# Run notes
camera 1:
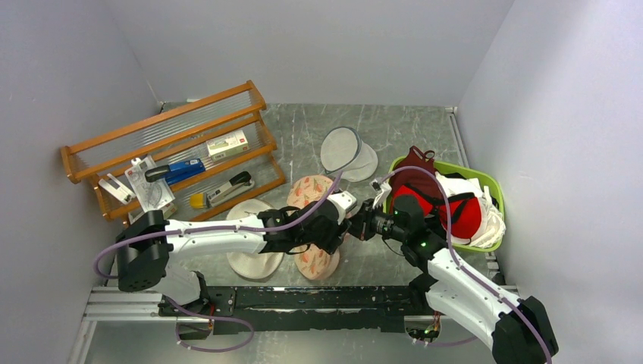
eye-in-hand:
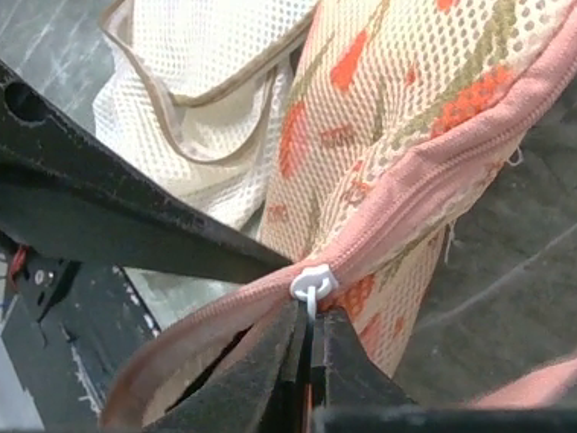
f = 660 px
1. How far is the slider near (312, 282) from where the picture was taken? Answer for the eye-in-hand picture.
roughly 14.2 centimeters
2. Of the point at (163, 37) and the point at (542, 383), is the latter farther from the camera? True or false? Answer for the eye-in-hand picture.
false
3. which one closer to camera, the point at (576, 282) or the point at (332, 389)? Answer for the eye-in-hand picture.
the point at (332, 389)
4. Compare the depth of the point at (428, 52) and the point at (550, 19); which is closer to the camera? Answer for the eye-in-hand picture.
the point at (550, 19)
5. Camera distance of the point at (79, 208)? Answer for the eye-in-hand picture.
roughly 14.7 centimeters
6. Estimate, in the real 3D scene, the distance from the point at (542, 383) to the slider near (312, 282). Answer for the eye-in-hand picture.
roughly 12.3 centimeters
